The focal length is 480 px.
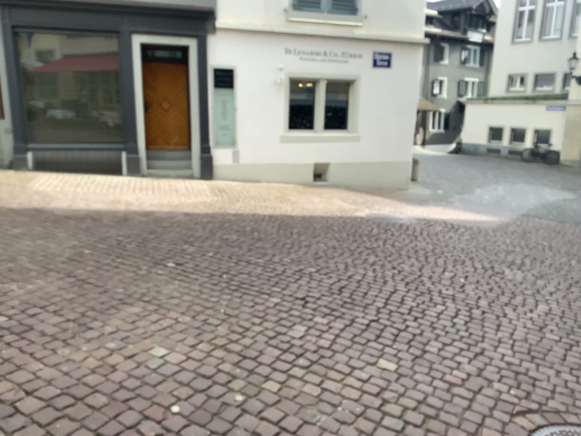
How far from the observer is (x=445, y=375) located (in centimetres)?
288

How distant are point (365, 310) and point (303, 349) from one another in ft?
3.11

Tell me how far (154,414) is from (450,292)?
313cm

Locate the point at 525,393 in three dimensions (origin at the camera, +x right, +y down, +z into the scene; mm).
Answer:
(1342, 1001, 2752)

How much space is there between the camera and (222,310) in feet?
11.3

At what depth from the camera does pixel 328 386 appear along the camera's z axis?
2.59m

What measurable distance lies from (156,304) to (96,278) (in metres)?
0.74

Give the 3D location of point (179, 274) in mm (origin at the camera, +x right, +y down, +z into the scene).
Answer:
(-963, 486, 4155)

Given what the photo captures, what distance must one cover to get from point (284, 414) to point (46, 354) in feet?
4.32

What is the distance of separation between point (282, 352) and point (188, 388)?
690 mm

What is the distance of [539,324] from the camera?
385cm

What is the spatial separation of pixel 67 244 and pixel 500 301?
13.8 feet

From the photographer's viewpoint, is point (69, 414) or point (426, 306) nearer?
point (69, 414)

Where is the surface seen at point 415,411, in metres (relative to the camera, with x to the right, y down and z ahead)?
(0.64, 0.99, 2.46)

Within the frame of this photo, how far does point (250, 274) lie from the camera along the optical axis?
14.3ft

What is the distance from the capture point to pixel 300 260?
16.3 feet

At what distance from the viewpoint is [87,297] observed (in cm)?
343

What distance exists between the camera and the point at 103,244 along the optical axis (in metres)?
4.92

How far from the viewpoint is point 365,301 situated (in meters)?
3.98
